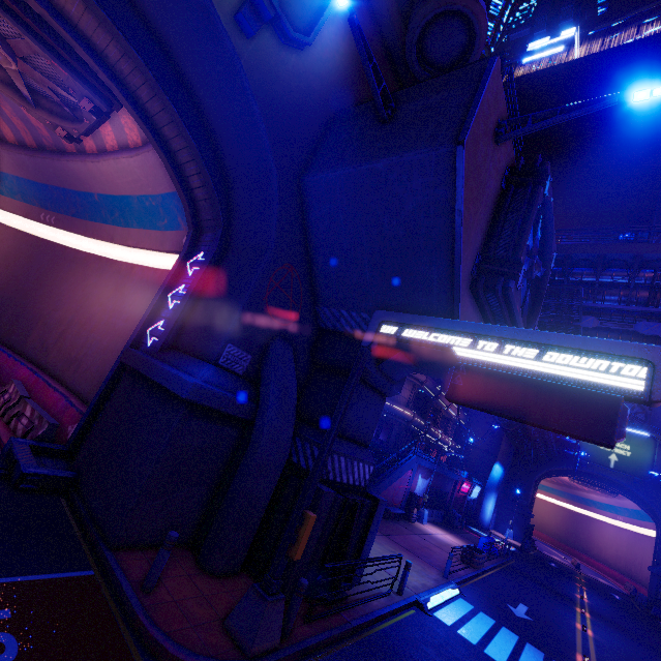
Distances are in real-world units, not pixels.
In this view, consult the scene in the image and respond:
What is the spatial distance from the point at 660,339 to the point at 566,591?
71.2 feet

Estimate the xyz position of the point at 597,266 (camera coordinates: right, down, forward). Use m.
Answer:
(15.66, -3.76, 19.46)

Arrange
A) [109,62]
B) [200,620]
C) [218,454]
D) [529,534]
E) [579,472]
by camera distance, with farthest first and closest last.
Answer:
[579,472]
[529,534]
[109,62]
[218,454]
[200,620]

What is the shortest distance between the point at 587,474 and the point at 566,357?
5336cm

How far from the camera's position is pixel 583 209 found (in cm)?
7315

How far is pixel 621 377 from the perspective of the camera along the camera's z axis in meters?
5.08

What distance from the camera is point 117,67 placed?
32.5ft

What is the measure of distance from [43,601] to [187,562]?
299cm

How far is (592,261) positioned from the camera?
1903cm

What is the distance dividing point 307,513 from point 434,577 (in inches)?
465

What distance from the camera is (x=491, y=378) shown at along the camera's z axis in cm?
603

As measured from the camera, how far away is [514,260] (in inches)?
323

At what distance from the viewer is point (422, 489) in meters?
28.3

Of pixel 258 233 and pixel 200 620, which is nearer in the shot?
pixel 200 620

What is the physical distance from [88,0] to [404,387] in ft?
116

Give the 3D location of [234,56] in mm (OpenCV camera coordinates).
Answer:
(-2397, -6823, 8251)

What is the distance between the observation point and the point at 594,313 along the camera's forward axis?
19.3 metres

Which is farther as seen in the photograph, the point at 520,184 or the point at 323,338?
the point at 323,338

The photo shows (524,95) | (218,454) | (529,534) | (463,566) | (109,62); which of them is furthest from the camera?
(524,95)

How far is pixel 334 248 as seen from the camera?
1022 centimetres

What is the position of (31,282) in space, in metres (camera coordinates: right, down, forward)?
(-17.13, -2.72, 18.94)

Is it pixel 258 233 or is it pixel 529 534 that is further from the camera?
pixel 529 534

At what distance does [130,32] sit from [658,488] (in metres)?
59.4
